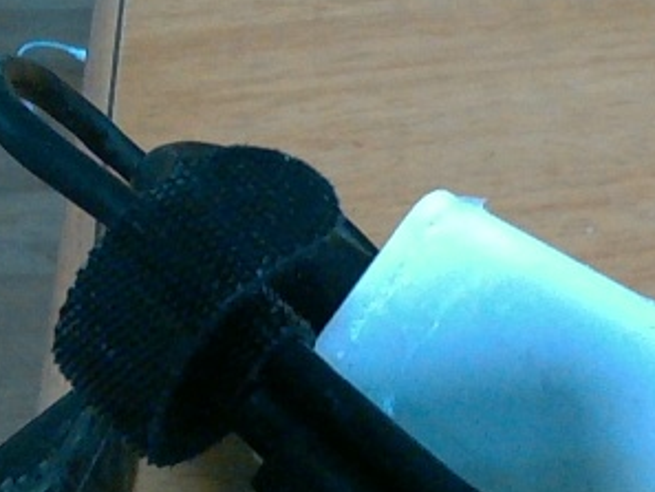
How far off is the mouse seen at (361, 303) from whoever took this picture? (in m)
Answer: not found
